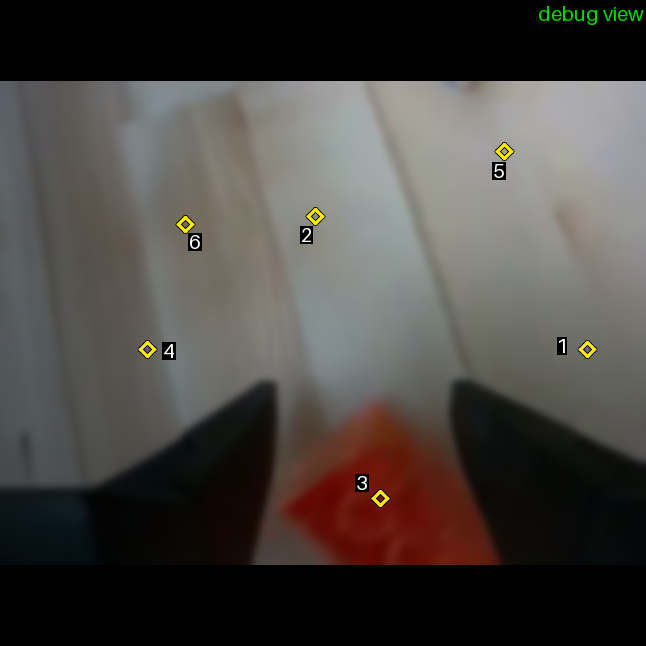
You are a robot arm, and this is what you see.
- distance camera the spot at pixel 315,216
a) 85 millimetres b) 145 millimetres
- b)
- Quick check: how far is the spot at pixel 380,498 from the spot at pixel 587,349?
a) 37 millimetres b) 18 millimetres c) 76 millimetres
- c)
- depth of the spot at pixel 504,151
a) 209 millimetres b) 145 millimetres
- b)
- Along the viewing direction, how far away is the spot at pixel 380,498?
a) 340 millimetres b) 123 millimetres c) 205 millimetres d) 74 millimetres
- b)
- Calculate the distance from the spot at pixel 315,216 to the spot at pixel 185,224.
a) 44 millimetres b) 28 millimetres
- a)
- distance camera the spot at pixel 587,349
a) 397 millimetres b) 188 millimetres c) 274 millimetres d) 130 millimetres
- d)
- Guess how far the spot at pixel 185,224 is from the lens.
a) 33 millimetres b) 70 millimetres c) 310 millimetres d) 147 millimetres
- d)
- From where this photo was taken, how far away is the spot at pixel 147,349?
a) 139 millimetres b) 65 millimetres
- a)
